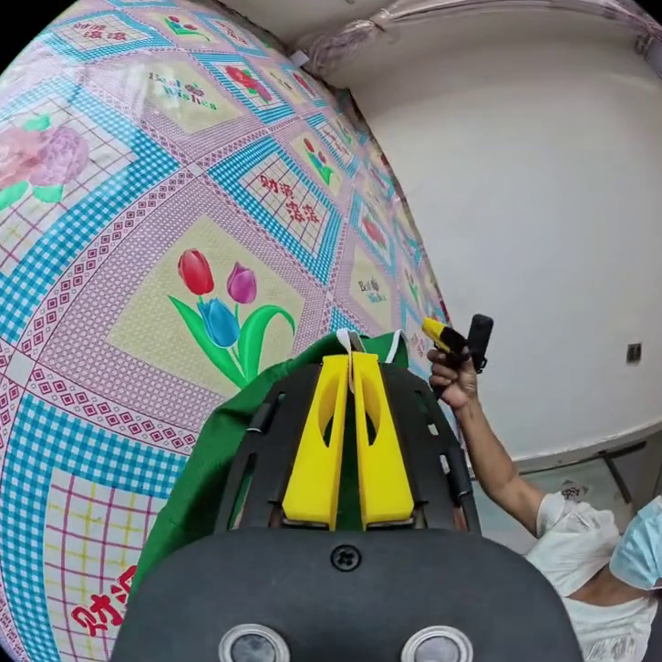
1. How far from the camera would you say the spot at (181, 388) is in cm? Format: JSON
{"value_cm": 20.4}
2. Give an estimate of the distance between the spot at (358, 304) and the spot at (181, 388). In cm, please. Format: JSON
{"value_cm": 41.2}
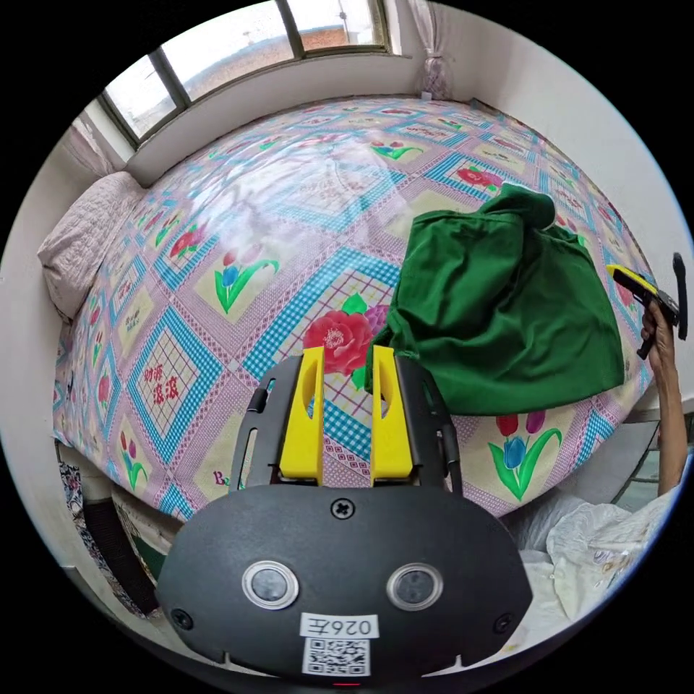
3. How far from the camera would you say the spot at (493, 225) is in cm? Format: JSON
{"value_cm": 23.6}
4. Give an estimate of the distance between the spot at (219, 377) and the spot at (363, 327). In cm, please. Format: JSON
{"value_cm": 25.7}
